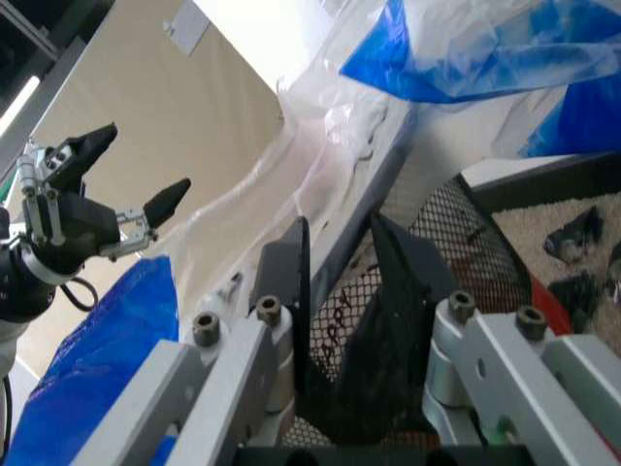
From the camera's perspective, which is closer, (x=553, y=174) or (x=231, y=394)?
(x=231, y=394)

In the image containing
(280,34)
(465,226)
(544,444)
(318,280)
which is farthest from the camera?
(280,34)

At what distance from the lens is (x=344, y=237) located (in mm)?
135

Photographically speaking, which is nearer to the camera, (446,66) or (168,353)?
(168,353)

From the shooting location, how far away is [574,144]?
146 mm

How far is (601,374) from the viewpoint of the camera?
0.215 feet

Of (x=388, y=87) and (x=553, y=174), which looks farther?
(x=553, y=174)

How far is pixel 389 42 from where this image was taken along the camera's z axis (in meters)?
0.149

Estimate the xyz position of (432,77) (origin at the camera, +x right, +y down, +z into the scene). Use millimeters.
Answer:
(57, -54, 143)

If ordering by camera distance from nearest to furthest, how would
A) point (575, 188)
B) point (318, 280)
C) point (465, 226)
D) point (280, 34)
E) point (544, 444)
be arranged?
point (544, 444) → point (318, 280) → point (465, 226) → point (575, 188) → point (280, 34)

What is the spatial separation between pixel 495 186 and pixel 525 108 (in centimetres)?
42.3

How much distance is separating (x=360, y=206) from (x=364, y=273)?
2.2cm

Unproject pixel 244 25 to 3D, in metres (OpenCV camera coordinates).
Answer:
(-0.158, -0.387, 0.771)

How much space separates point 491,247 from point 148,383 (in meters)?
0.202

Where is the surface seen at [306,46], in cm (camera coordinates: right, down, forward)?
(-0.4, -28.8, 63.7)

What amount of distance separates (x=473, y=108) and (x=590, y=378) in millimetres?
108

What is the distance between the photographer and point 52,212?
272 mm

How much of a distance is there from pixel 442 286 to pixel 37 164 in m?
0.325

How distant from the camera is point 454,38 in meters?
0.142

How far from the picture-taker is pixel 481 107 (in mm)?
147

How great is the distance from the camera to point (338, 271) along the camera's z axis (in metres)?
0.133

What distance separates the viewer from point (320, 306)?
0.131m

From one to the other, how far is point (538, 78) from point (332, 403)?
0.140 m
